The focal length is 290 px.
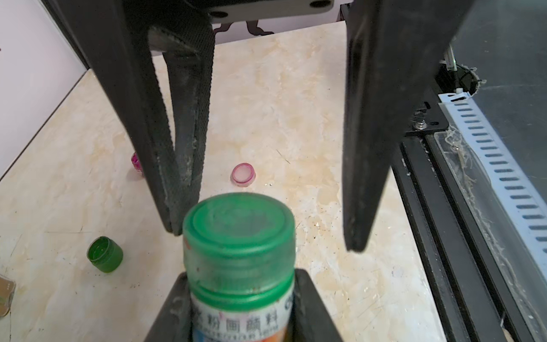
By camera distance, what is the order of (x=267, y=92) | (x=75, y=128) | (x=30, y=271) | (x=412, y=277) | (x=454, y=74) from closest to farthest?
(x=412, y=277) < (x=30, y=271) < (x=454, y=74) < (x=267, y=92) < (x=75, y=128)

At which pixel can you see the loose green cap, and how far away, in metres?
(104,254), 0.348 metres

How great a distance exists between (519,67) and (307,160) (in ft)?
1.159

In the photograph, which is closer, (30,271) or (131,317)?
(131,317)

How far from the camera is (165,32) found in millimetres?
85

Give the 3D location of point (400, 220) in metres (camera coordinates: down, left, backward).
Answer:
(0.049, -0.141, -0.356)

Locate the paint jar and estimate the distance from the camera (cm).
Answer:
(239,329), 8.3 cm

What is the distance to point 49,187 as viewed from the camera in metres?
0.479

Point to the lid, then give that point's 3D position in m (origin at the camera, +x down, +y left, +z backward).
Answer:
(239, 225), at (0.014, 0.010, -0.086)

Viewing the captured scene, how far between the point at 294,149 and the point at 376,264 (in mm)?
180

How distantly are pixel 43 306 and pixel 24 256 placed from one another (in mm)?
99

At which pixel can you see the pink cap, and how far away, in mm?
[242,175], 423 mm

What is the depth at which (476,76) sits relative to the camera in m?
0.470

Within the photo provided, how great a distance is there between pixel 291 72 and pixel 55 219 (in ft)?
1.579

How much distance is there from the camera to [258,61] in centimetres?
60.7

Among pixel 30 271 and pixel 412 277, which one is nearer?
pixel 412 277

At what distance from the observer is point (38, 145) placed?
560 mm

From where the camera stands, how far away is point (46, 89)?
0.647 metres

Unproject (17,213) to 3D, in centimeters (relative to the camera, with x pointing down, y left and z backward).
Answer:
(6.9, 44.2, -45.5)

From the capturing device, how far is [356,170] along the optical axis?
0.261ft

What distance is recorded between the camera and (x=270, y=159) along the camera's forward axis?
437 millimetres
